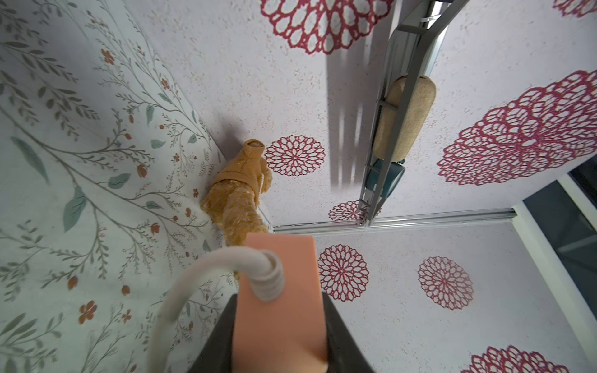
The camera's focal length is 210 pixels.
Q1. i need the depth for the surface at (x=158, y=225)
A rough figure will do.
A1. 276mm

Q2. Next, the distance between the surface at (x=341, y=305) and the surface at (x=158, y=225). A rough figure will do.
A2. 763mm

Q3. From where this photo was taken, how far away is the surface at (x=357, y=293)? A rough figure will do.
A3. 816mm

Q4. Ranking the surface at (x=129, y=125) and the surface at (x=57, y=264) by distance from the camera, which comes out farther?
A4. the surface at (x=129, y=125)

